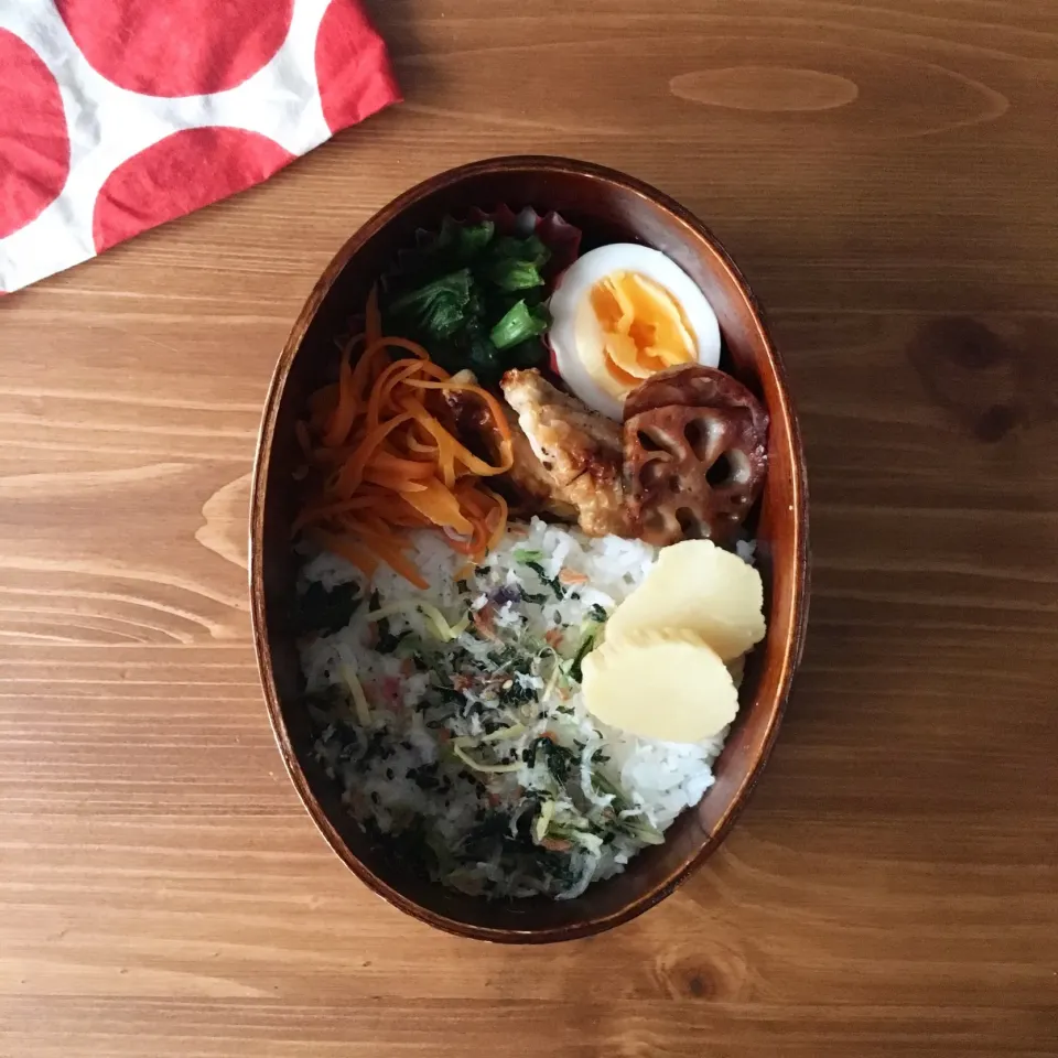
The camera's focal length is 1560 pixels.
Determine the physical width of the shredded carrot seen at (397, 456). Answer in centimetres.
5.1 centimetres
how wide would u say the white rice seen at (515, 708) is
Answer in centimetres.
10.8 centimetres
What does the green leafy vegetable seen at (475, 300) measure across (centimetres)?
3.9 centimetres
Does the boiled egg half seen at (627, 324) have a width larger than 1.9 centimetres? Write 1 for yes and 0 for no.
1
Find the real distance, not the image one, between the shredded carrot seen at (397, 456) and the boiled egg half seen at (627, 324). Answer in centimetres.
6.7 centimetres
